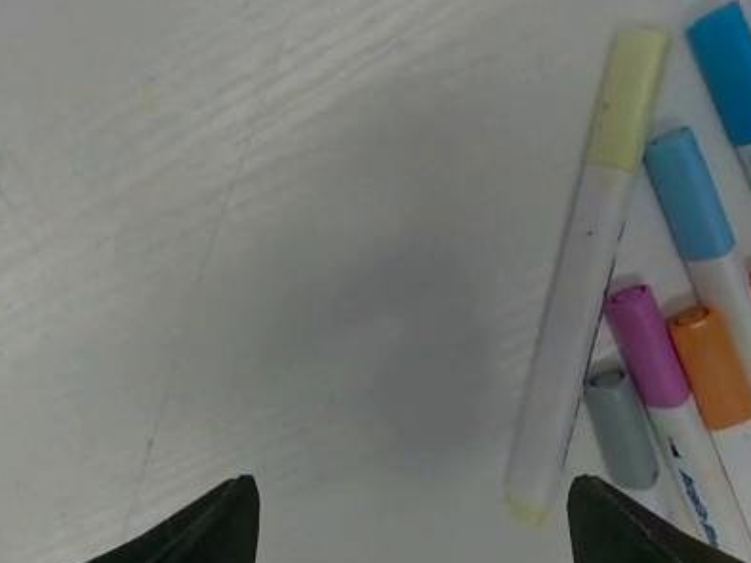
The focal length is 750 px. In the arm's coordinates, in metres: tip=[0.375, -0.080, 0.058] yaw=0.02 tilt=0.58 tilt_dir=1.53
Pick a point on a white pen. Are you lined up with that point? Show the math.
White pen: at (639, 48)
Going straight down, the gripper lands at: (406, 387)
Offset right in the picture ≈ 0.054 m
Offset up in the picture ≈ 0.081 m
Picture right, in the arm's axes = (cos(yaw), sin(yaw)) = (cos(0.02), sin(0.02)) = (1.000, 0.020)
Picture up, in the arm's axes = (-sin(yaw), cos(yaw)) = (-0.020, 1.000)
Move = offset right * picture right + offset up * picture up = 0.054 * (1.000, 0.020) + 0.081 * (-0.020, 1.000) = (0.052, 0.082) m
New position = tip + move = (0.375, -0.080) + (0.052, 0.082) = (0.427, 0.002) m
Distance to move = sqrt(0.052^2 + 0.082^2) = 0.097 m
Lined up (within 0.02 m)? 0.097 >= 0.02, so no
